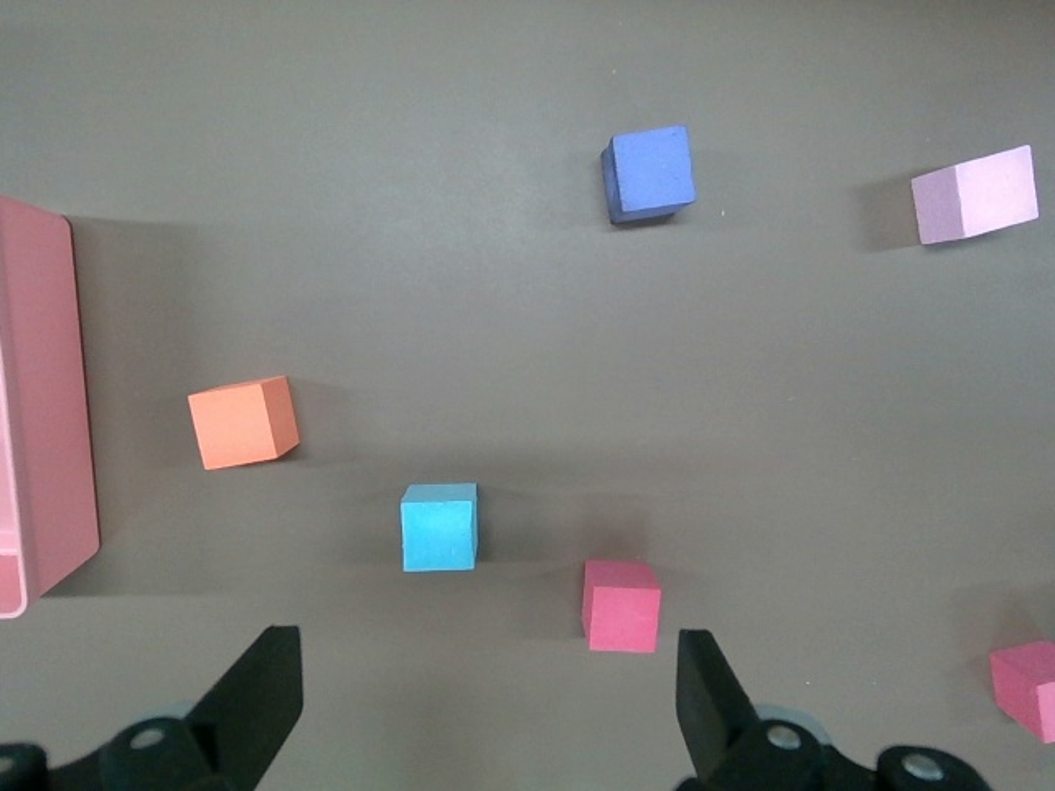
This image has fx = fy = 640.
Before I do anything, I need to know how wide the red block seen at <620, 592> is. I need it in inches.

approximately 2.5 inches

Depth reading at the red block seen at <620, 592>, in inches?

approximately 21.4 inches

